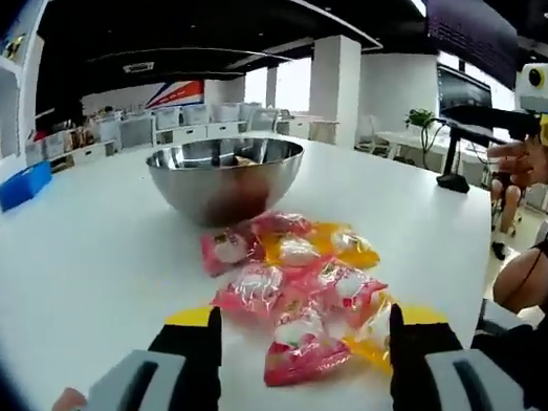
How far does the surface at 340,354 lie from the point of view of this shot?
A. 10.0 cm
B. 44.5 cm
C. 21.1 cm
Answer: A
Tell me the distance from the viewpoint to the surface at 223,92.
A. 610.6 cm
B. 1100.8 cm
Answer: A
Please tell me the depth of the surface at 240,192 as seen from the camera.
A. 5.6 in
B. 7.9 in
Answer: B
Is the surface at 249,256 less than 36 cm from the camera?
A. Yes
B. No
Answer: A
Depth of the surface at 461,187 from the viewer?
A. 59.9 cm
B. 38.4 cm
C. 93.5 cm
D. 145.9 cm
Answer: B
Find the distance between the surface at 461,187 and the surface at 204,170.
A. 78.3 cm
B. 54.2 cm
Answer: B
